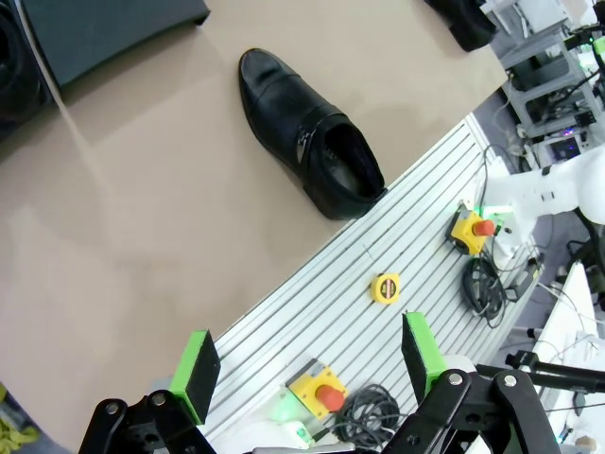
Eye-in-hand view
**Depth estimate for the yellow tape measure at (x=385, y=288), please.
A) 66 centimetres B) 139 centimetres**
A)

**I want to know how far the point at (x=129, y=188) is from the yellow tape measure at (x=385, y=288).
A) 49 centimetres B) 76 centimetres**
A)

**which is nearer, the point at (x=129, y=188) or the point at (x=492, y=272)
A) the point at (x=129, y=188) B) the point at (x=492, y=272)**
A)

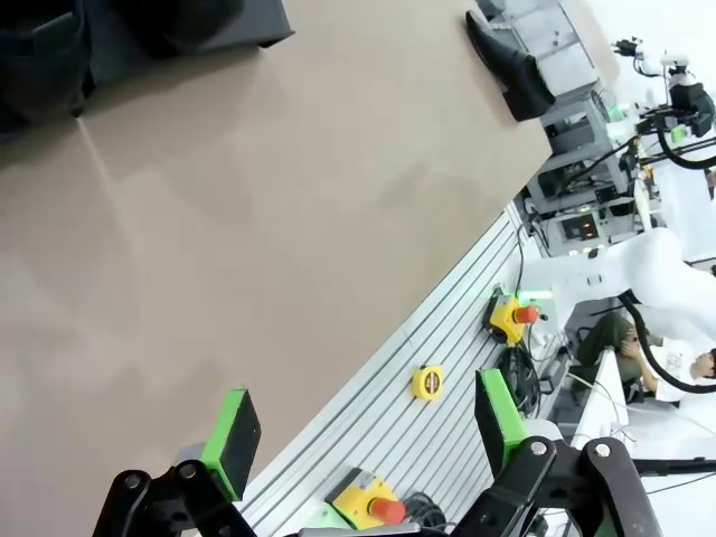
**Depth estimate for the lone shoe at (x=509, y=62), please.
A) 72 centimetres B) 18 centimetres C) 36 centimetres**
A)

**I want to know how far the lone shoe at (x=509, y=62) is from the point at (x=408, y=333).
A) 58 centimetres B) 31 centimetres**
A)

**which is nearer, the point at (x=528, y=31) or the point at (x=549, y=203)
A) the point at (x=528, y=31) B) the point at (x=549, y=203)**
B)

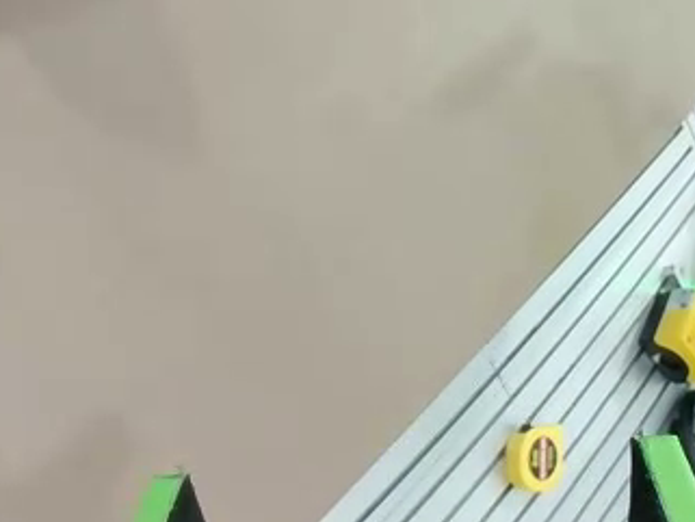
**Depth estimate for the point at (x=40, y=462), please.
A) 95 centimetres B) 32 centimetres C) 55 centimetres**
B)

**I want to know how far the point at (x=59, y=308) is from the table at (x=250, y=131).
A) 14 centimetres B) 30 centimetres**
A)

**which is nearer, the table at (x=250, y=131) or the point at (x=59, y=308)
A) the table at (x=250, y=131) B) the point at (x=59, y=308)**
B)

